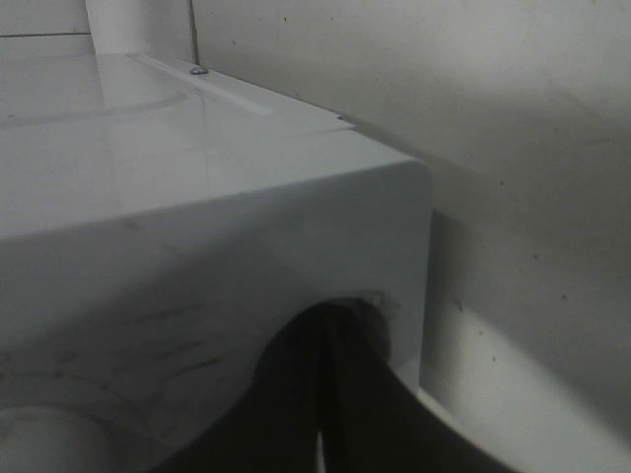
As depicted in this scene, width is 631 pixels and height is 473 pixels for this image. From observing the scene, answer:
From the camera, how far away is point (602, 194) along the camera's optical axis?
10.0 cm

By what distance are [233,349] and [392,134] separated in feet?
0.284

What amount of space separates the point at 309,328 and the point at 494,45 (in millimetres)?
79

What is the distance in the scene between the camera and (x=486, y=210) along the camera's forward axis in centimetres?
12.8

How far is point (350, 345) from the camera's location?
0.096 meters

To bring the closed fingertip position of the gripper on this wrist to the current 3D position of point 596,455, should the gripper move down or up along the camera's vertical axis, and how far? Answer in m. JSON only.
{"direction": "down", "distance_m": 0.022}

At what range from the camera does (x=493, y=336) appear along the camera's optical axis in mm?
132

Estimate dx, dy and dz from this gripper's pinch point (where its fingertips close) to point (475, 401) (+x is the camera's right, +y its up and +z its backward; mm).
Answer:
(46, -22, -22)

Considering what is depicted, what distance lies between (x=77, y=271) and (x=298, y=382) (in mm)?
44

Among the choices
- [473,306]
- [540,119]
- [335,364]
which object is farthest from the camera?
[473,306]

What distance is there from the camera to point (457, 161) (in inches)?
5.32

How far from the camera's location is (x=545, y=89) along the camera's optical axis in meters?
0.108

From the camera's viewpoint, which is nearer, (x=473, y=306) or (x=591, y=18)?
(x=591, y=18)

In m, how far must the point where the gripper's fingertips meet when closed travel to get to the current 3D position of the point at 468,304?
0.047

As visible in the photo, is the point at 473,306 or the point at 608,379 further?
the point at 473,306

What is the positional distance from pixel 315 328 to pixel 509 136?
0.065 m

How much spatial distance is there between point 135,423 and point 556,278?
95 mm

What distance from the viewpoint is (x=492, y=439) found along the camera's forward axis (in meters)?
0.139

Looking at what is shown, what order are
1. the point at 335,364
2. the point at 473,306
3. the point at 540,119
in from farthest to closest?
the point at 473,306 > the point at 540,119 > the point at 335,364

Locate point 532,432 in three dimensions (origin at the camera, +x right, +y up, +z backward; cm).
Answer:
(5.5, -5.4, -12.6)

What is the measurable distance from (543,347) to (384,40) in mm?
99

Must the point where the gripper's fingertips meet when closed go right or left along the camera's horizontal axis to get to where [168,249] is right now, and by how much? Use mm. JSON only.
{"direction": "left", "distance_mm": 29}

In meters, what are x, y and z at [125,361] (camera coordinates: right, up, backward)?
(-0.037, -0.028, -0.096)

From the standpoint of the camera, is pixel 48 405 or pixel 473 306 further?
pixel 473 306

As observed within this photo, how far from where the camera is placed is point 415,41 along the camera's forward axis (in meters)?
0.143

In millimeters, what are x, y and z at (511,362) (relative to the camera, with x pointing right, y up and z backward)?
(50, -37, -127)

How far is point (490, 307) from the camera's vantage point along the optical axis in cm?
13.1
